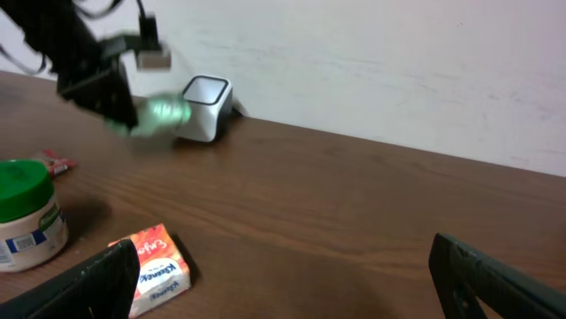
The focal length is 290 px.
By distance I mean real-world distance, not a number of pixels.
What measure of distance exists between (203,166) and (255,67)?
0.253 meters

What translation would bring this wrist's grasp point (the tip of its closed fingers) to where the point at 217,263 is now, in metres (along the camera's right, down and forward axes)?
(-0.063, 0.072, 0.196)

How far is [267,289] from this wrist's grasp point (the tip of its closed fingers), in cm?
19.9

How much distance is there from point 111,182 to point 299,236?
0.854 feet

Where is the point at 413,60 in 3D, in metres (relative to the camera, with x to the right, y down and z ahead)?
(0.243, -0.178, 0.521)

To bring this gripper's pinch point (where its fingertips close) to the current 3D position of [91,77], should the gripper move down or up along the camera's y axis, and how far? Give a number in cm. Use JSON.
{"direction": "up", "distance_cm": 12.4}

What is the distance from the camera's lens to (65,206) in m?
0.337

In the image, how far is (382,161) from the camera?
52.3 cm

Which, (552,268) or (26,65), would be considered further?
(26,65)

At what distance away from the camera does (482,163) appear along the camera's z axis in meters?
0.563

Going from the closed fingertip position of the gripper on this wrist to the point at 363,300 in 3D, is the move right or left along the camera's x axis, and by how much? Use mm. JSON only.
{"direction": "right", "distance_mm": 79}

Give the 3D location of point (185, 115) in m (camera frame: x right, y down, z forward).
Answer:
(-0.149, -0.067, 0.449)

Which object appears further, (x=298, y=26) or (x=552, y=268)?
(x=298, y=26)

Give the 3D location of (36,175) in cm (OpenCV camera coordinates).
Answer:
(-21.5, 1.5, 25.0)

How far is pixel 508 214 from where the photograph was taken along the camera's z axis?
423mm

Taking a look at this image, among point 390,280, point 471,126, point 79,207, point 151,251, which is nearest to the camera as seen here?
point 151,251

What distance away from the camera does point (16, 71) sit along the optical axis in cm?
71.8

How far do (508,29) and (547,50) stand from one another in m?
0.075

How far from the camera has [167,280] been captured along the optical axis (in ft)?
0.779

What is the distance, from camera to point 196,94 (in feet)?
1.678

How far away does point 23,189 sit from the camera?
234 millimetres

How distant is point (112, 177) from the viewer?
15.51 inches

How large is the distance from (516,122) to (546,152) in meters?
0.092

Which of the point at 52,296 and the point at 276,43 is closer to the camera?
the point at 52,296

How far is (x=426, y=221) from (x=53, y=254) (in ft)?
1.408

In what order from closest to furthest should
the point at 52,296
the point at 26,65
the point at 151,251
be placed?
the point at 52,296, the point at 151,251, the point at 26,65

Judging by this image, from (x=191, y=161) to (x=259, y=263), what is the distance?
0.220 m
